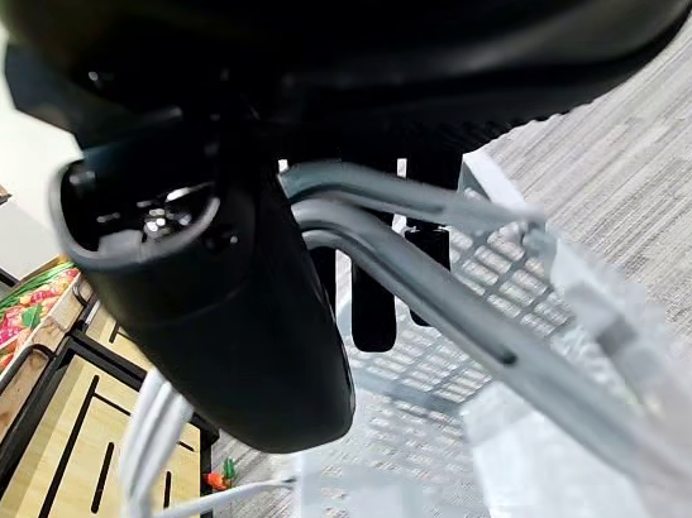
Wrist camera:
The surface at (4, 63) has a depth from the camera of 53 millimeters.
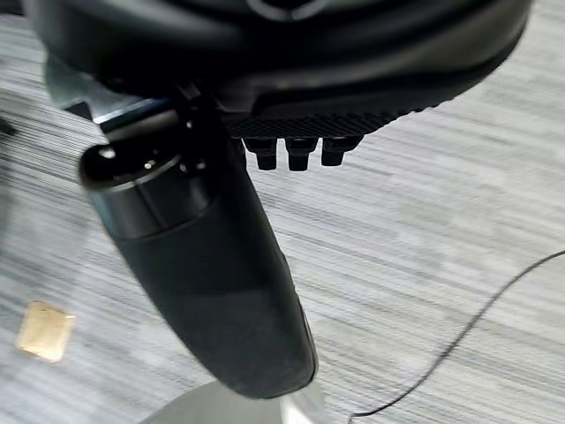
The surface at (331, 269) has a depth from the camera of 613 millimeters.
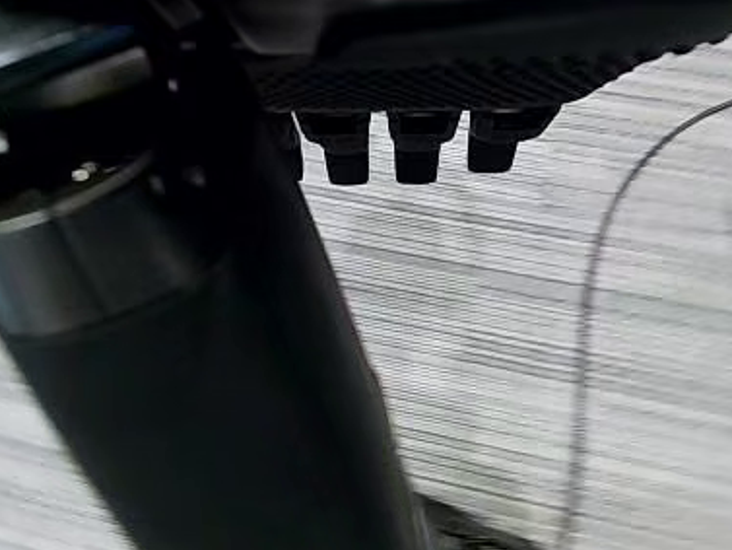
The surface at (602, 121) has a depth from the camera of 642 millimeters.
